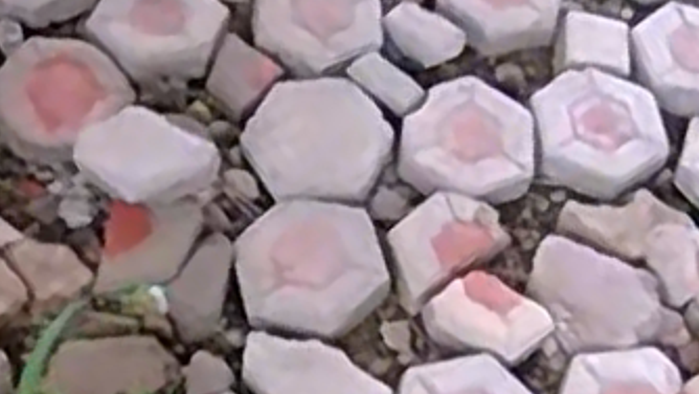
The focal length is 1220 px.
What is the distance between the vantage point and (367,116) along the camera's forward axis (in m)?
1.858

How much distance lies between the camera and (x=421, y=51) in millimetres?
1975

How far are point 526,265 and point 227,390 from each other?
489mm

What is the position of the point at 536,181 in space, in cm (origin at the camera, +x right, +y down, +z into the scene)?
(28.7, -2.4, 187.4)

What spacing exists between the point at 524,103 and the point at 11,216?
80.6 centimetres

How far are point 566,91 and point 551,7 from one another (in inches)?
6.54

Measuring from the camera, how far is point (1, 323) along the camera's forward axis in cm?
161.2

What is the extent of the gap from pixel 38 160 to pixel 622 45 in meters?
0.961

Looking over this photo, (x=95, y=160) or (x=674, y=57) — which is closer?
(x=95, y=160)

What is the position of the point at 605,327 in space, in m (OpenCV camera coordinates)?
(0.351, 0.179, 1.687)

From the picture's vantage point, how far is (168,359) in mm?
1609

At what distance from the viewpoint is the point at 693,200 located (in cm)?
185.7

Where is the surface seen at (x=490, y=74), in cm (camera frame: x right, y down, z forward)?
(23.1, -20.0, 198.8)

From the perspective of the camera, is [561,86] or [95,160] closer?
[95,160]

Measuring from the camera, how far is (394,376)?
166.9 centimetres

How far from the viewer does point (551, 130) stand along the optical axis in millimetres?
1893

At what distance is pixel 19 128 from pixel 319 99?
0.454 meters

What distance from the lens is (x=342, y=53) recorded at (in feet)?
6.278

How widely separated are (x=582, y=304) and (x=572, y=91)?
384 millimetres

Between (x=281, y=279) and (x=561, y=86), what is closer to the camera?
(x=281, y=279)

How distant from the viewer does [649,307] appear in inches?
67.08
